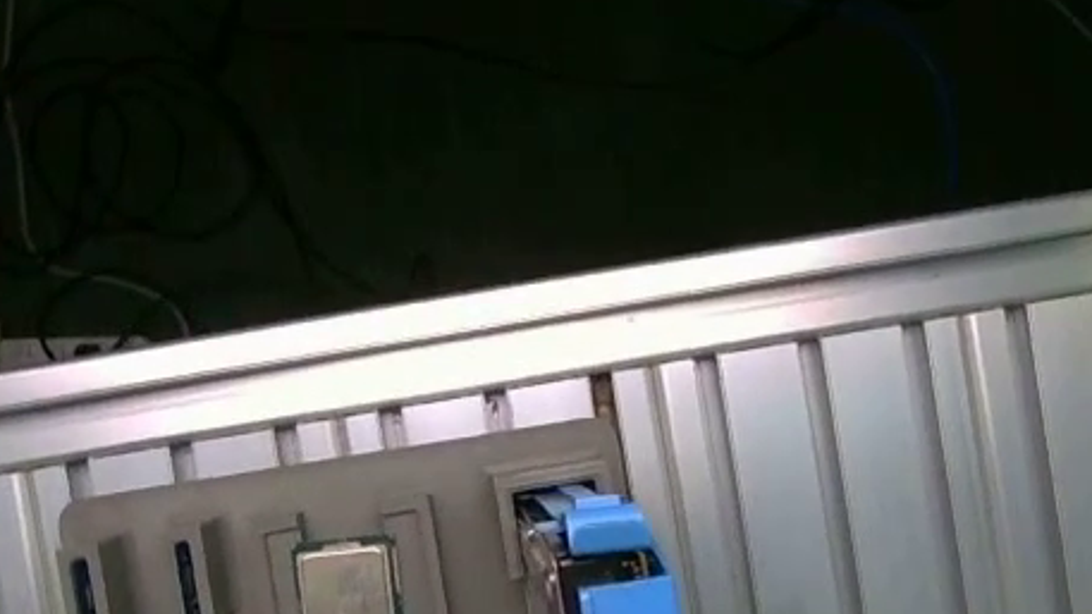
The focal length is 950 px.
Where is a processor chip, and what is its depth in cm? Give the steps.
Pixel: (347, 584)
Endpoints: (300, 595), (395, 587)
Apparent span = √((395 - 300)² + (595 - 587)²) = 95 px
Actual span ≈ 3.4 cm
Distance from the camera = focal length × actual span / apparent span = 950 × 3.4 / 95 = 34.0 cm
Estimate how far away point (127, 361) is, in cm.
35.2
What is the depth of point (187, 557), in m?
0.32
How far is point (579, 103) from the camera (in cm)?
118.9
